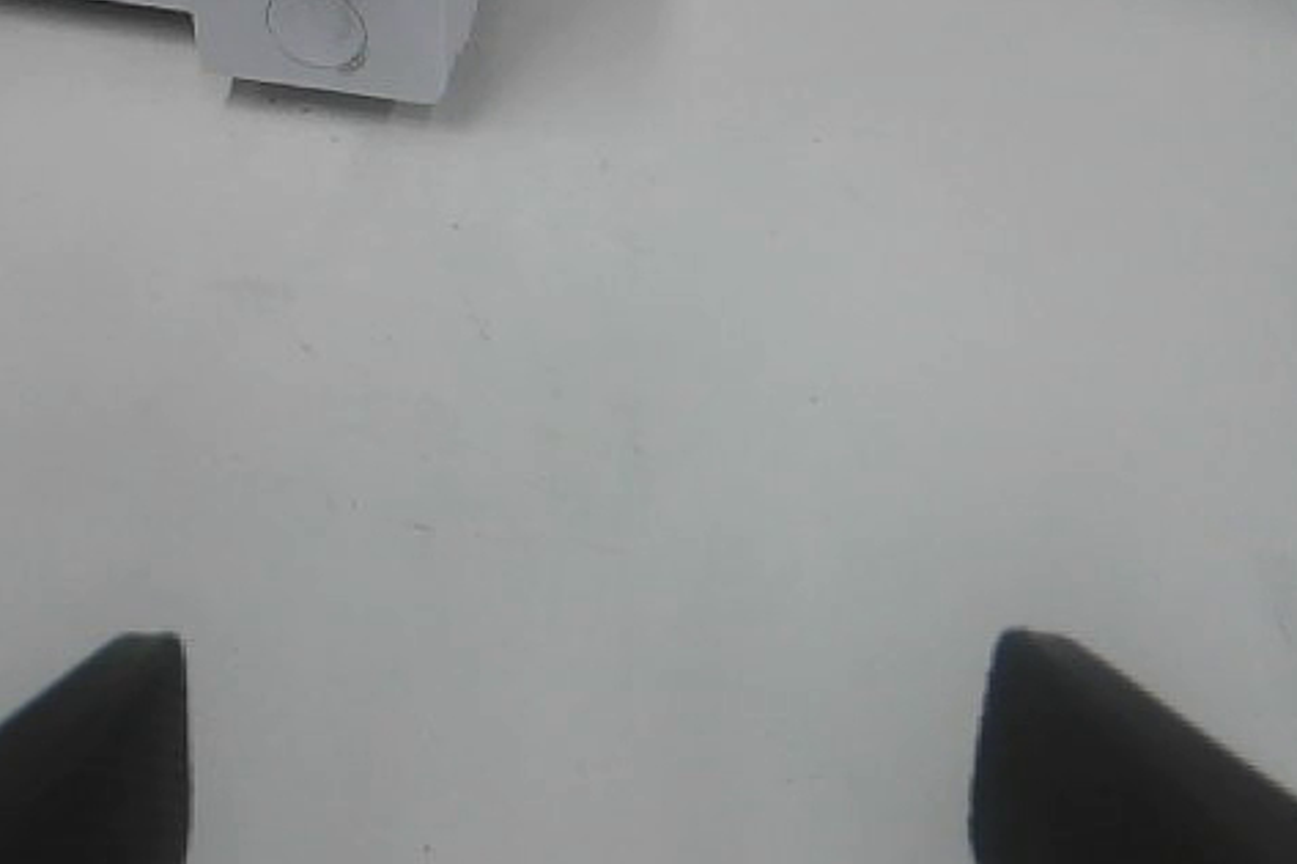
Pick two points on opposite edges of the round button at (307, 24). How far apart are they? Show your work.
Real span: about 3.6 cm
Opposite edges: (266, 16), (365, 36)
Apparent span = sqrt((365 - 266)^2 + (36 - 16)^2) = 101 px
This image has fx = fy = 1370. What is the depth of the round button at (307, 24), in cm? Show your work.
Depth = focal length * real span / apparent span = 1370 * 3.6 / 101 = 48.8 cm
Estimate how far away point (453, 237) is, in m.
0.497
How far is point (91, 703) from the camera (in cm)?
9.9
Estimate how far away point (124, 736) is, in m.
0.101
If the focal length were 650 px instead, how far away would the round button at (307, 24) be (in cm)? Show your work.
Depth = focal length * real span / apparent span = 650 * 3.6 / 101 = 23.2 cm
